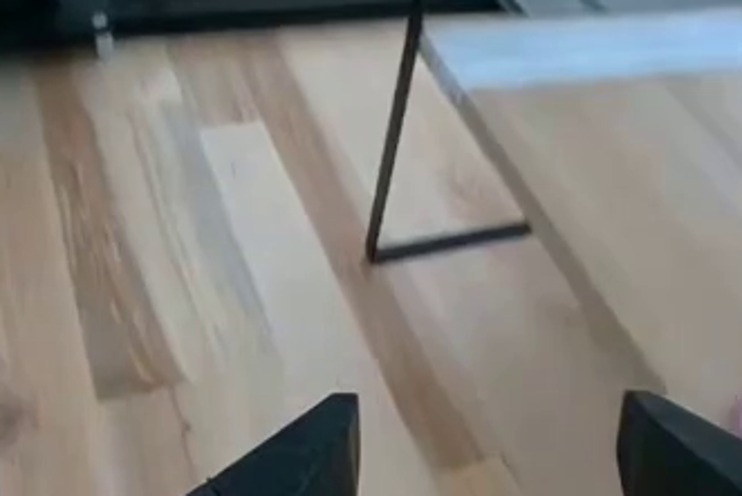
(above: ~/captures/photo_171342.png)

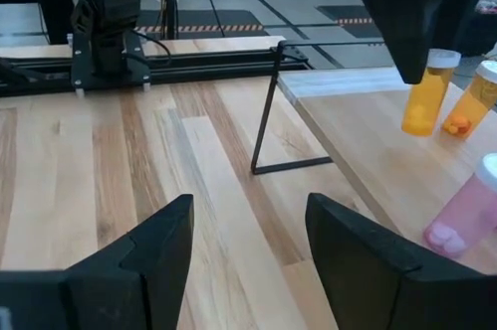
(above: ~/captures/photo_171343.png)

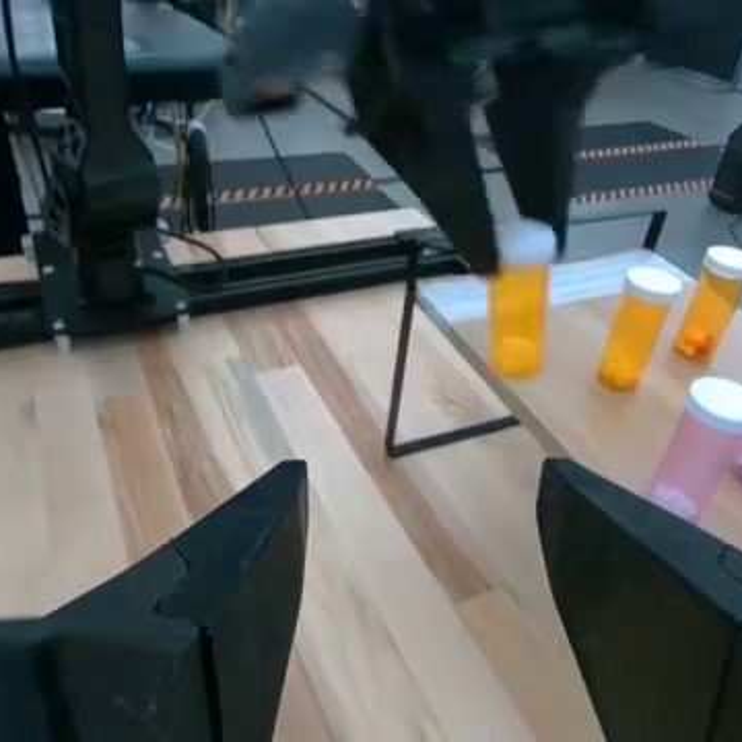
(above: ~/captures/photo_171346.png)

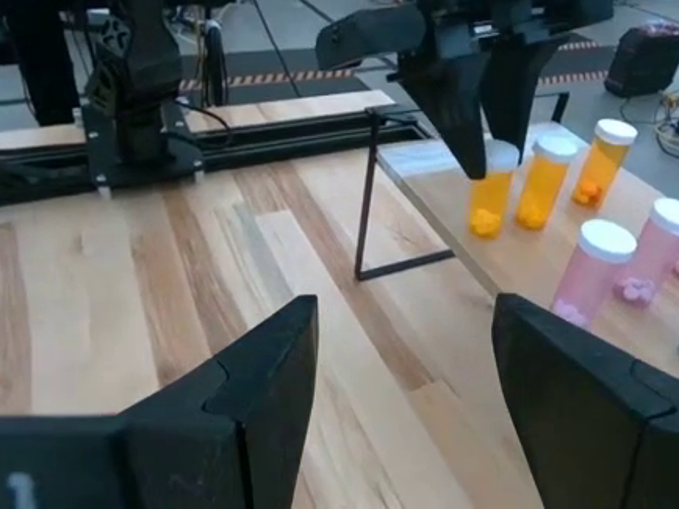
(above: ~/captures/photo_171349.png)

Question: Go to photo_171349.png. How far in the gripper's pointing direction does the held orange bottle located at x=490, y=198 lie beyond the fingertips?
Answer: Roughly 21.2 centimetres.

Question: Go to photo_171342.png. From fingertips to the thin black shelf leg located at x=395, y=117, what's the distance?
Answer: Distance is 25.8 centimetres.

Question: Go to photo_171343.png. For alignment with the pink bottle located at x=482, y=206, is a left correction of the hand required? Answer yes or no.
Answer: No.

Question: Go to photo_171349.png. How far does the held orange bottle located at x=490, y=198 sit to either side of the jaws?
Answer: 7.1 centimetres to the right or so.

